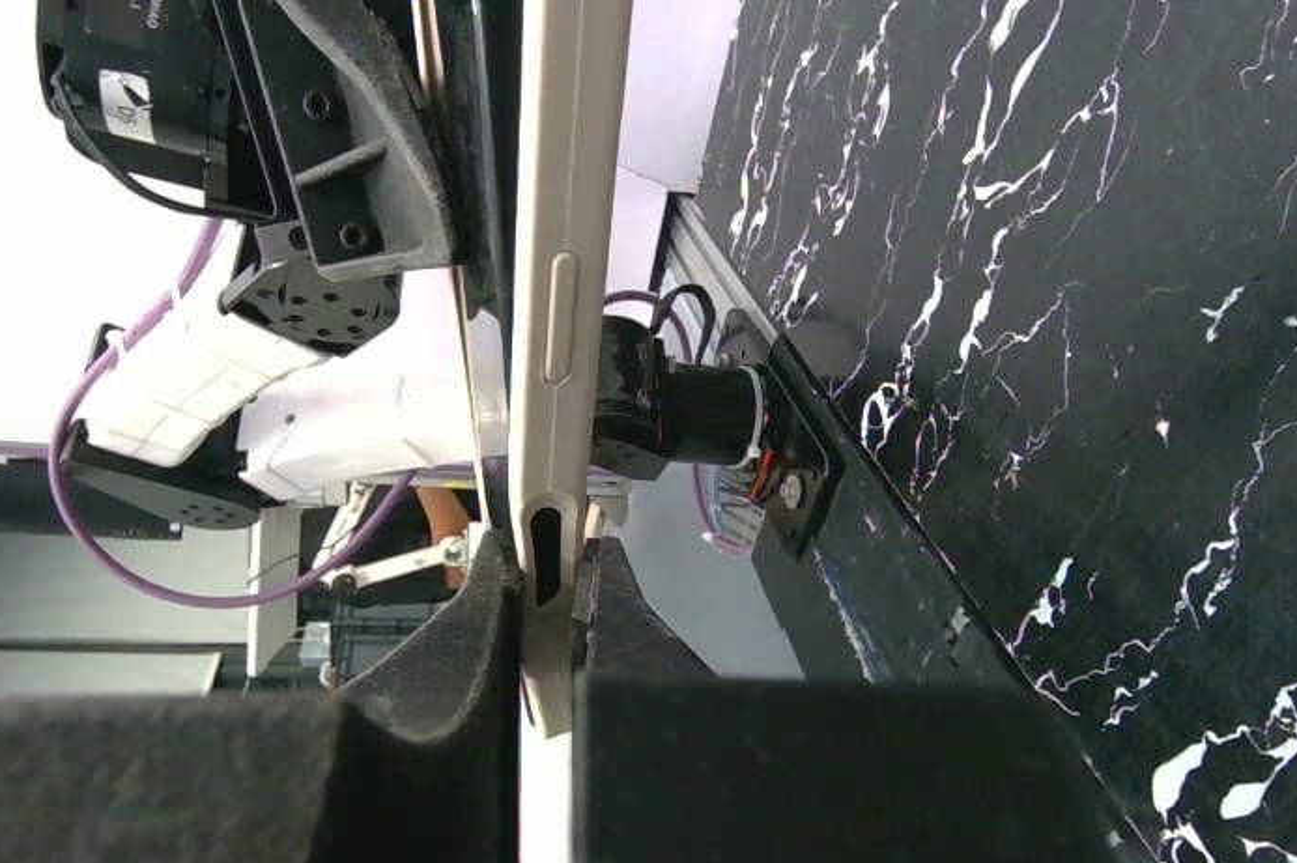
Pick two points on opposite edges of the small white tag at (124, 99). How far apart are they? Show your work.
Physical size ≈ 2.1 cm
Edges: (122, 71), (129, 138)
Size in the image = √((129 - 122)² + (138 - 71)²) = 67 px
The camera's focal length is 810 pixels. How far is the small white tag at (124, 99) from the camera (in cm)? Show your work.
Depth = focal length × physical size / size in the image = 810 × 2.1 / 67 = 25.4 cm
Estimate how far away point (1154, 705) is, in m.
0.229
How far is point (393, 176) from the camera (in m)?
0.168
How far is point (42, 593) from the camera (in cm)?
302.2
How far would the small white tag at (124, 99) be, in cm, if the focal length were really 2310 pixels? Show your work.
Depth = focal length × physical size / size in the image = 2310 × 2.1 / 67 = 72.4 cm
